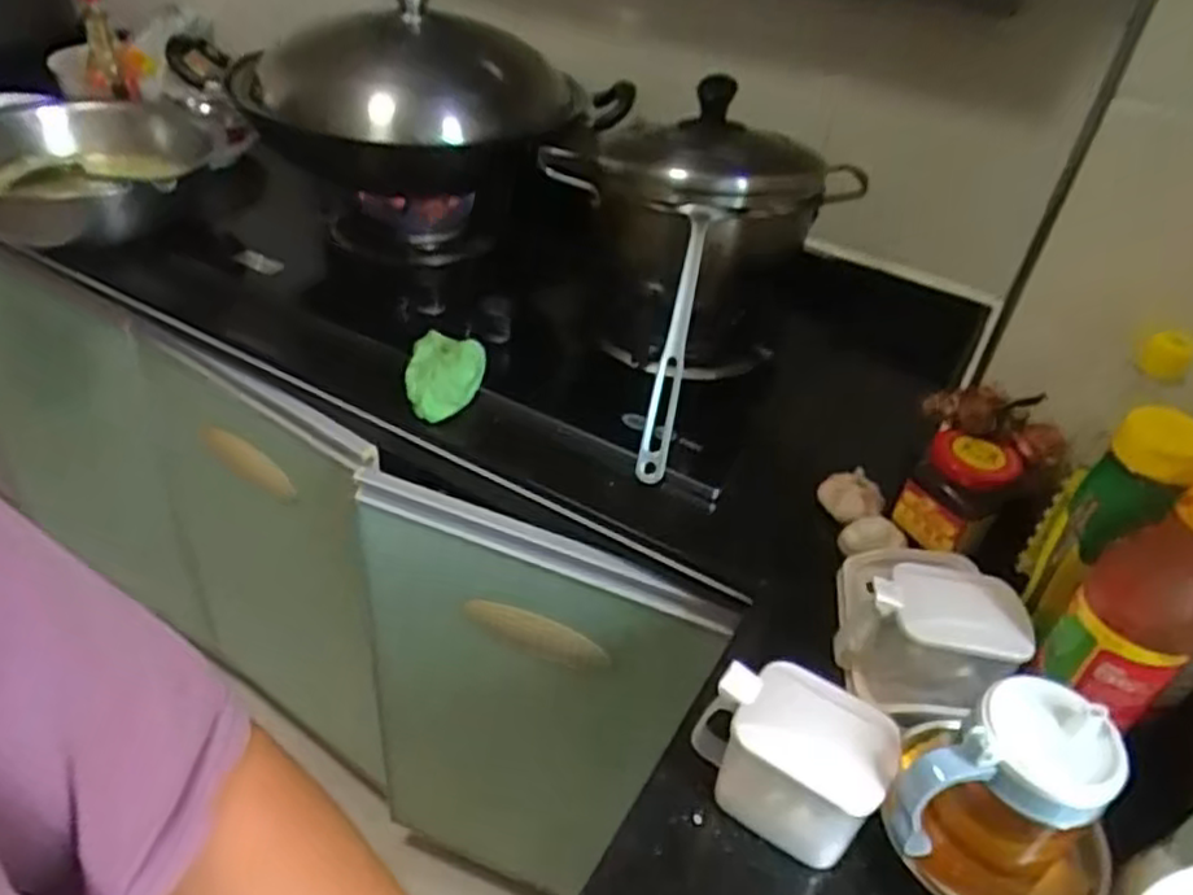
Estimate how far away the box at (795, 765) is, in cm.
52.4
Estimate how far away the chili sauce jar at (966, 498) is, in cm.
71.5
